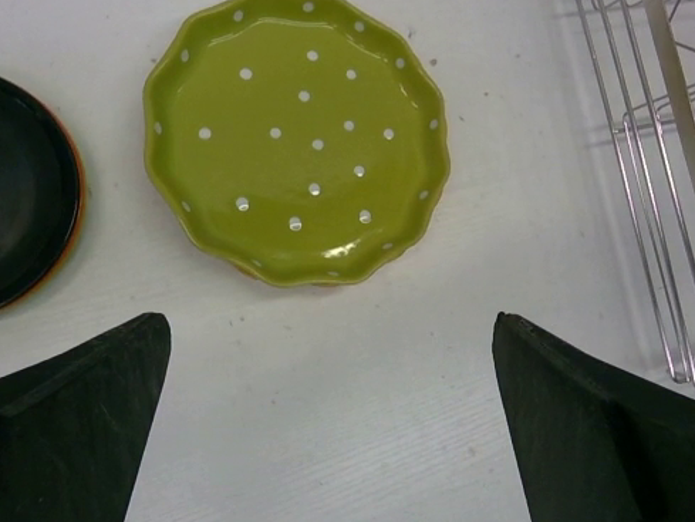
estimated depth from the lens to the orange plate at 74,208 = 320mm.
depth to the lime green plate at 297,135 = 351mm.
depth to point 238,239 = 330mm.
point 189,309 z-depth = 352mm.
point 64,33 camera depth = 352mm.
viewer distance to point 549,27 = 430mm.
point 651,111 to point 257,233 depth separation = 57mm.
